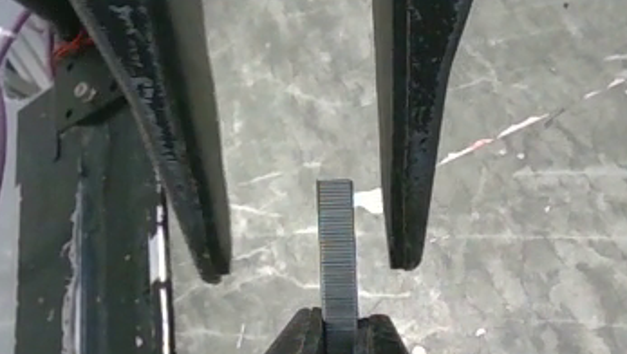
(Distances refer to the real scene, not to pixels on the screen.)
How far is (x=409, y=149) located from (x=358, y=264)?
0.24m

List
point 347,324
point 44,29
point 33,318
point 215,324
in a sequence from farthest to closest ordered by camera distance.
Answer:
1. point 44,29
2. point 33,318
3. point 215,324
4. point 347,324

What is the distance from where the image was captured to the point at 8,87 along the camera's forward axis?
599 mm

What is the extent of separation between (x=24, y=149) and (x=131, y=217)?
0.13 m

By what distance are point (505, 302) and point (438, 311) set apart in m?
0.03

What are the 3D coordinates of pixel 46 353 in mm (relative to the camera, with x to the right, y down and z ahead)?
(-153, 102, 457)

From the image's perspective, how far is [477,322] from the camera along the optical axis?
0.32 m

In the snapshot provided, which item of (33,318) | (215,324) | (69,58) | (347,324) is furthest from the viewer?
(69,58)

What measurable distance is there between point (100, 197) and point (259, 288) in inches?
5.74

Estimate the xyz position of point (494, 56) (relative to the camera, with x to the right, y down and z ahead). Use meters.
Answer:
(0.086, -0.056, 0.369)

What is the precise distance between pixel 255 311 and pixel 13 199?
23.4 cm

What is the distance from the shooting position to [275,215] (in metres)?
0.41

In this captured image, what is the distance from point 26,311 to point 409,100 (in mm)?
415

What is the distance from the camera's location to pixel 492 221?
33.5cm

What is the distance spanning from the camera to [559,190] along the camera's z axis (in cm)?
32.2

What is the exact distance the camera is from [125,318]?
43.6 centimetres

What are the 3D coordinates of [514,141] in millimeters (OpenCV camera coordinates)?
(89, -15, 344)

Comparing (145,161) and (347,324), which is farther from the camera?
(145,161)

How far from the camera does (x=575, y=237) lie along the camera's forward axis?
1.016 ft

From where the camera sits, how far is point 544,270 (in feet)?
1.02

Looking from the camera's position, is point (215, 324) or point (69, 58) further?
point (69, 58)

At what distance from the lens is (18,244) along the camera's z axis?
0.52 meters

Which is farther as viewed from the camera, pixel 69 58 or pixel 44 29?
pixel 44 29
